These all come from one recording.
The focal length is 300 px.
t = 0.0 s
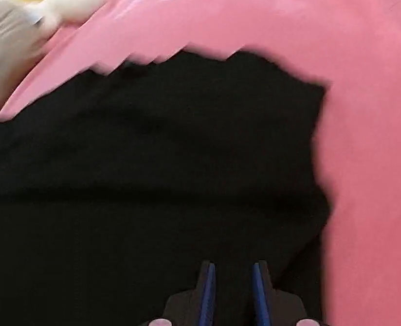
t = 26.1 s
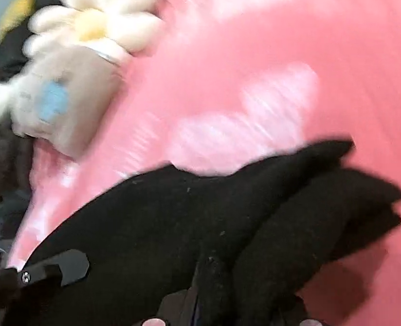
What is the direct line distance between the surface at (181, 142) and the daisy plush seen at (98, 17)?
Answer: 790 millimeters
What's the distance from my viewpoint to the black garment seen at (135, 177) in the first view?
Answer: 209 millimeters
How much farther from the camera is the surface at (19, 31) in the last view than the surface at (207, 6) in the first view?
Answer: 531 millimeters
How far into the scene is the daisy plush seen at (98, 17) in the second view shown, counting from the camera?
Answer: 946 millimeters
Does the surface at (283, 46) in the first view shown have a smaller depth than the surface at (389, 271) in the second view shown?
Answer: nope
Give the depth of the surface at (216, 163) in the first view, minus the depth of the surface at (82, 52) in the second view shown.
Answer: -547 millimeters
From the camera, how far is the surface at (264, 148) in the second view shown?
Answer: 344 millimeters
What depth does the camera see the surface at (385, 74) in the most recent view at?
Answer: 328 millimeters
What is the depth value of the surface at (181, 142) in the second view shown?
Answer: 436 millimeters
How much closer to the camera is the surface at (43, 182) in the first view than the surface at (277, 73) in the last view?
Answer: 188 millimeters
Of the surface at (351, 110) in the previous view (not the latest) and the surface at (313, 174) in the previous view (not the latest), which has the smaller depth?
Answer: the surface at (313, 174) in the previous view (not the latest)
